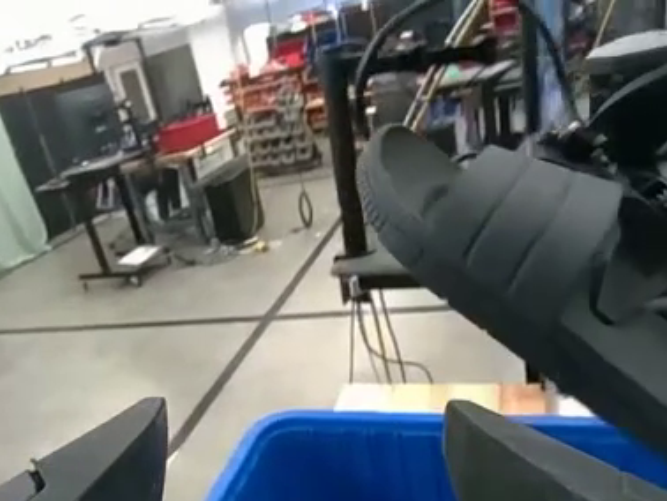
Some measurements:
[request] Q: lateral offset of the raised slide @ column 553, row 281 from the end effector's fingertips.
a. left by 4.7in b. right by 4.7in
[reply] b
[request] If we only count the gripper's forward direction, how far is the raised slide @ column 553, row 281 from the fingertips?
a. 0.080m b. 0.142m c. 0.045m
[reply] b
